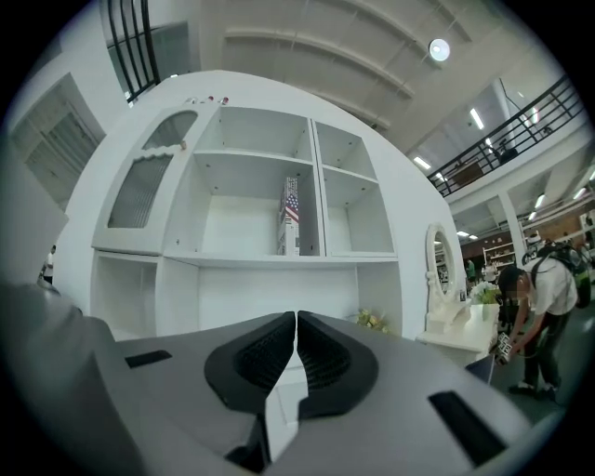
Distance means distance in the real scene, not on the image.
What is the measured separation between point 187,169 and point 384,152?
1581mm

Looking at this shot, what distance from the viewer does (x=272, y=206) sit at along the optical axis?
629mm

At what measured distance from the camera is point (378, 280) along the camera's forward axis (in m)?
0.512

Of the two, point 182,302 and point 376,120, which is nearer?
point 182,302

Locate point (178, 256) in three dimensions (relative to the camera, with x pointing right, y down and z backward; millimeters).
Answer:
(-276, 37, -270)

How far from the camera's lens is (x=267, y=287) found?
0.531m

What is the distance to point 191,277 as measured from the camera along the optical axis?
405 mm

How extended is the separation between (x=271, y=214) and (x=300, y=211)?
0.147 metres

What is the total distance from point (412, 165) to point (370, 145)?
0.699 meters

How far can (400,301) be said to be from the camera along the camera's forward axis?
402 millimetres

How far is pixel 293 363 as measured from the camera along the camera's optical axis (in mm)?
464

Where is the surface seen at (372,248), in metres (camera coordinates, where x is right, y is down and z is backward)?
(0.312, 0.035, -0.545)

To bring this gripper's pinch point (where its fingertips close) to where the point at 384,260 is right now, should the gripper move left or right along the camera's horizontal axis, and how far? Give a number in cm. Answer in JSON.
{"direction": "right", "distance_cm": 29.4}

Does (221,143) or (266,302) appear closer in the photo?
(266,302)

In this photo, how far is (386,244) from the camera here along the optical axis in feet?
1.555

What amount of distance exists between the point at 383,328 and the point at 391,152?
162.3 centimetres

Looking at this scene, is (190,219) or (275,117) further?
(275,117)

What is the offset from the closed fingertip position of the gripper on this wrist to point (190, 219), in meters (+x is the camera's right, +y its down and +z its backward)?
(-0.339, -0.119, -0.280)

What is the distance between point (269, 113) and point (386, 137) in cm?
534.6

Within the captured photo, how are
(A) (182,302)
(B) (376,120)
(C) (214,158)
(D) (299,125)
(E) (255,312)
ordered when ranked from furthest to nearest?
(B) (376,120) > (D) (299,125) > (E) (255,312) > (C) (214,158) > (A) (182,302)

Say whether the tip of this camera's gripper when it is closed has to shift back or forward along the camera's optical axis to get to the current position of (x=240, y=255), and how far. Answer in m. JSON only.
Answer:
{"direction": "forward", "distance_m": 0.210}

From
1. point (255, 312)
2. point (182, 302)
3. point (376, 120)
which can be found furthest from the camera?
point (376, 120)

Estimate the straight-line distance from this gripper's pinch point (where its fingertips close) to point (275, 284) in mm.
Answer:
461

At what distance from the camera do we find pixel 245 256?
31.9 cm

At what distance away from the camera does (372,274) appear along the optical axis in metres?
0.552

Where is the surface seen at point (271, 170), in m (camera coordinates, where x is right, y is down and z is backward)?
(-0.093, -0.245, -0.459)

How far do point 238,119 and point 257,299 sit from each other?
799mm
